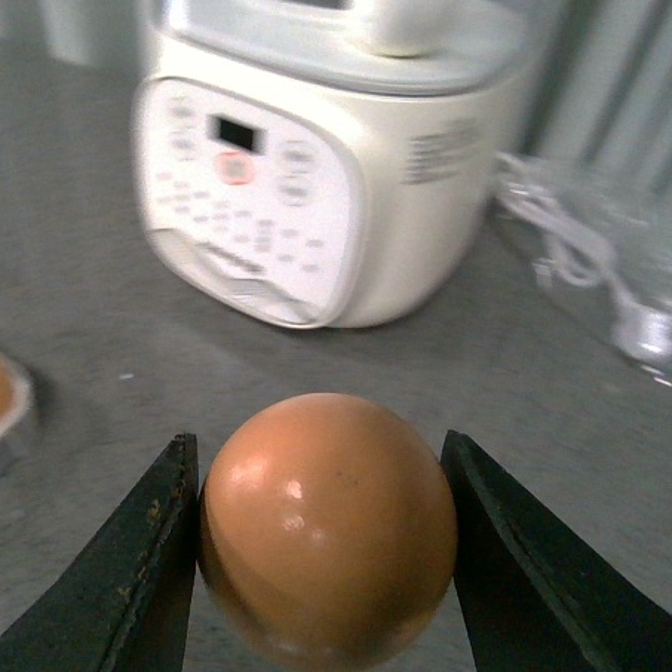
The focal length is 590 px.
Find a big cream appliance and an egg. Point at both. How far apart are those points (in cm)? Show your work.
Big cream appliance: pixel (325, 104), depth ≈ 26.7 cm
Egg: pixel (328, 542), depth ≈ 7.8 cm
Offset in the image plane ≈ 13.0 cm
Depth offset = 26.7 − 7.8 = 18.9 cm
Total distance = √(offset in the image plane² + depth offset²) = √(13.0² + 18.9²) = 22.9 cm
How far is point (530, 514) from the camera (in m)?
0.08
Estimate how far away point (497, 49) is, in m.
0.30
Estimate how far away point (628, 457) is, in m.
0.33
